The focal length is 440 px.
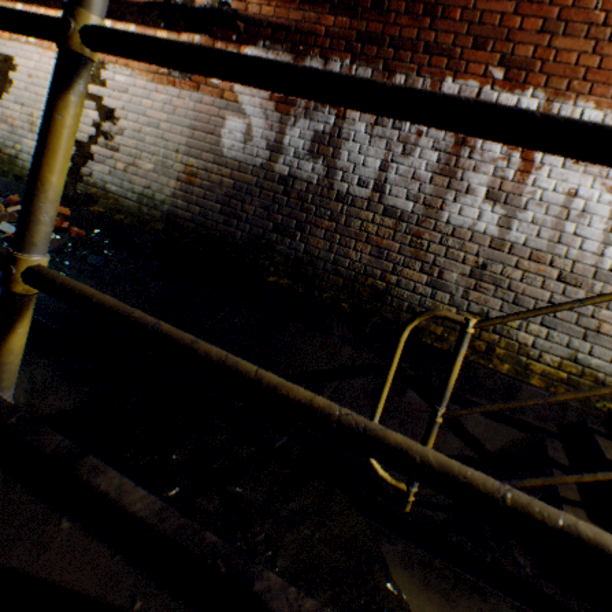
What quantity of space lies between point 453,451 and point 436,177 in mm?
2131

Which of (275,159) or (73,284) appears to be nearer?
(73,284)

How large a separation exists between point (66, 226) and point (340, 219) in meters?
3.08

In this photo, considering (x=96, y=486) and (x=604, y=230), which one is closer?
(x=96, y=486)

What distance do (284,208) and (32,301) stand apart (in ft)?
11.1

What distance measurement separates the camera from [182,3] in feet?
14.0

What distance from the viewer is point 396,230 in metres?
3.73

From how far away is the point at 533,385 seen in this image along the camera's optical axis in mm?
3382

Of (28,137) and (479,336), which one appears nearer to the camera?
(479,336)

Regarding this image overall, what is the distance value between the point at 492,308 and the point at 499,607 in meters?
2.01

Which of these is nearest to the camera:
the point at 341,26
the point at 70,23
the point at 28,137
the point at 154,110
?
the point at 70,23

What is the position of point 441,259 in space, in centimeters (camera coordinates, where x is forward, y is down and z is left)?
(360, -41, -115)

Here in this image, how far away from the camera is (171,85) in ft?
14.9

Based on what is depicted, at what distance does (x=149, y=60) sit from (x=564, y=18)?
3.50 meters

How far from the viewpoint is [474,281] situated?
351 centimetres

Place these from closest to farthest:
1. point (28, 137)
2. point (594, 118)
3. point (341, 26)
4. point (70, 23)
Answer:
1. point (70, 23)
2. point (594, 118)
3. point (341, 26)
4. point (28, 137)

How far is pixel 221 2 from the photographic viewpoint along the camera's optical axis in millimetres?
4072

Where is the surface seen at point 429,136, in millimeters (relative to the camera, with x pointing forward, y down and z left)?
(3512, -1451, -1051)

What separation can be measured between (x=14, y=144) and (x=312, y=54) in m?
4.14

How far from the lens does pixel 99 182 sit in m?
5.08

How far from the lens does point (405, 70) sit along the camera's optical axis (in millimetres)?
3497

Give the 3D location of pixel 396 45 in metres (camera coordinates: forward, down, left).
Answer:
(3.49, -2.24, -0.78)

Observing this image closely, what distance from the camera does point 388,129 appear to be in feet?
12.0
